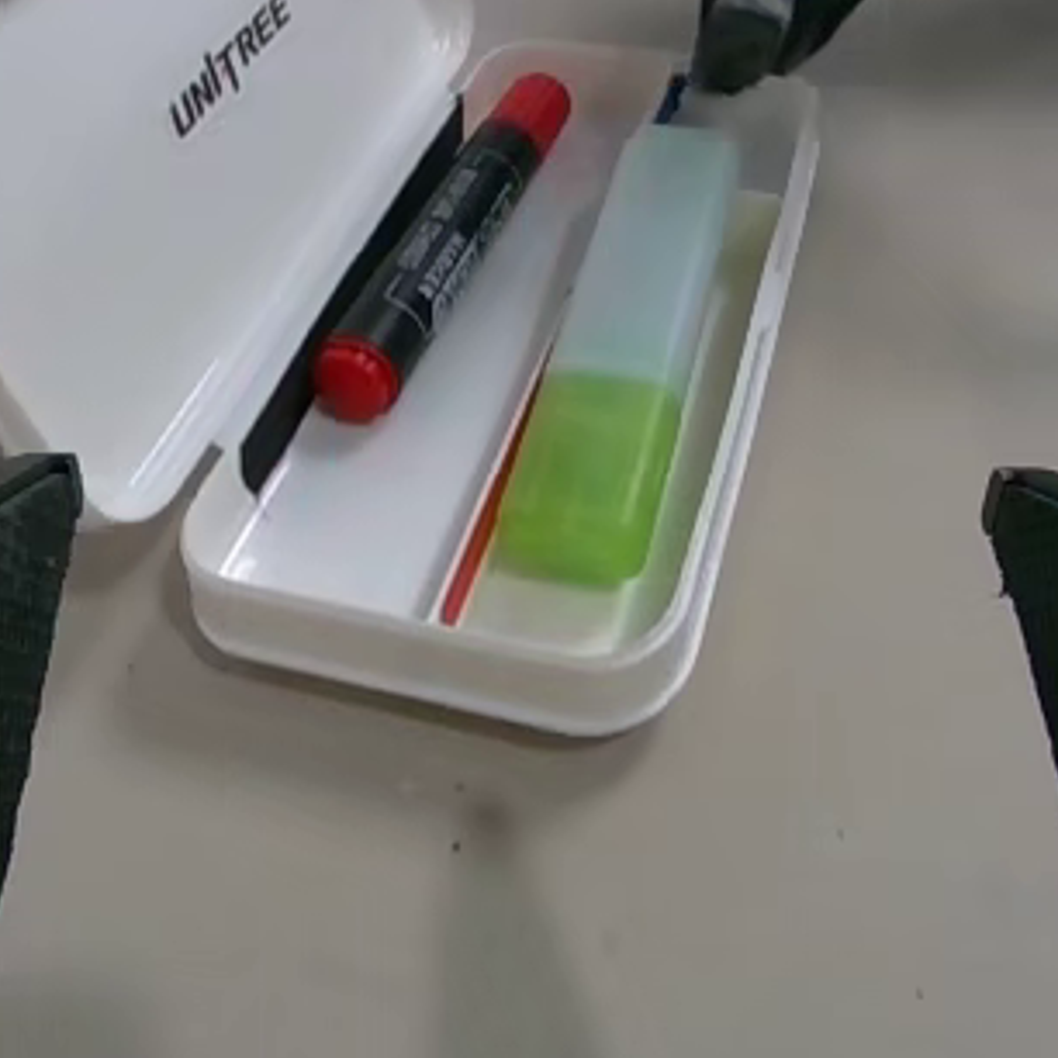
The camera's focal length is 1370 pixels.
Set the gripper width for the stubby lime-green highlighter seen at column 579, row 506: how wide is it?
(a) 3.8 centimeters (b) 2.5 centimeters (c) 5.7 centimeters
b
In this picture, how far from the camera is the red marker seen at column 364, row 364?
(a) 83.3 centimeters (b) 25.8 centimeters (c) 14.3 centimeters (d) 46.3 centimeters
b
